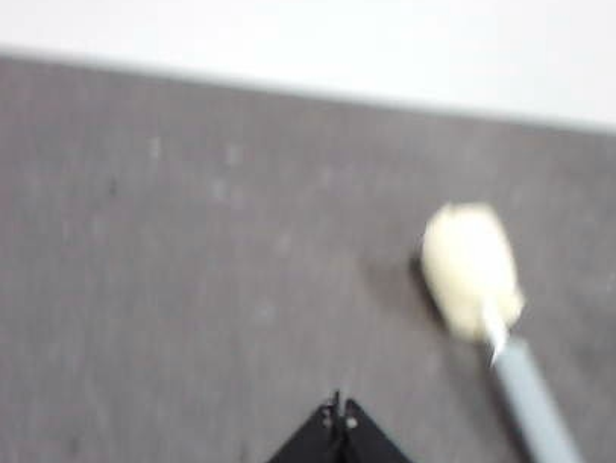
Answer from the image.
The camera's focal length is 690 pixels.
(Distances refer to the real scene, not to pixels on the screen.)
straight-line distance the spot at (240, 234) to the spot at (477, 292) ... 169 mm
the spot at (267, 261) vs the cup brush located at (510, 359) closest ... The cup brush located at (510, 359)
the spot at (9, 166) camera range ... 511 mm
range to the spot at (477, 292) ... 407 mm
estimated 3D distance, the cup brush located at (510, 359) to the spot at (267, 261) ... 170 mm
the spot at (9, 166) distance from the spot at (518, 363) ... 376 mm
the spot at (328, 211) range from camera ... 537 mm
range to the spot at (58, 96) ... 641 mm
